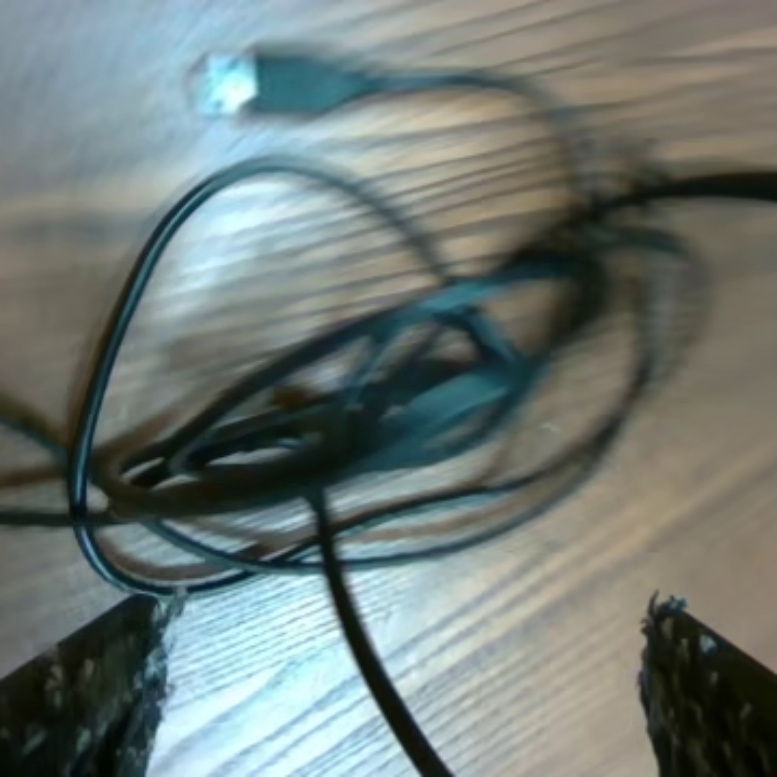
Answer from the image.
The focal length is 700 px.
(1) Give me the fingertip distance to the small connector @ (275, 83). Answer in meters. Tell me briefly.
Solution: Around 0.16 m to the small connector @ (275, 83).
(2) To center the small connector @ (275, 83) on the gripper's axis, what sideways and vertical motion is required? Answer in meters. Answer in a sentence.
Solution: The gripper should go 0.04 m to the left and 0.06 m up.
